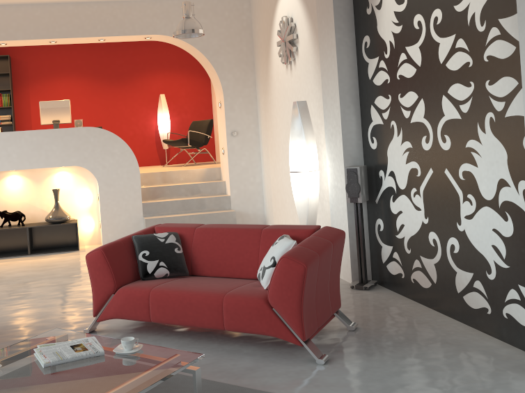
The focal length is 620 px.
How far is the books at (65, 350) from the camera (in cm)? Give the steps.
Endpoints: (35, 357), (100, 344)
Real span ≈ 37.2 cm
Apparent span = √((100 − 35)² + (357 − 344)²) = 66 px
Distance = focal length × real span ÷ apparent span = 620 × 37.2 ÷ 66 = 349.5 cm
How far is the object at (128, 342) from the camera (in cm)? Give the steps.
Endpoints: (113, 349), (141, 349)
Real span ≈ 15.7 cm
Apparent span = 141 − 113 = 28 px
Distance = focal length × real span ÷ apparent span = 620 × 15.7 ÷ 28 = 347.6 cm
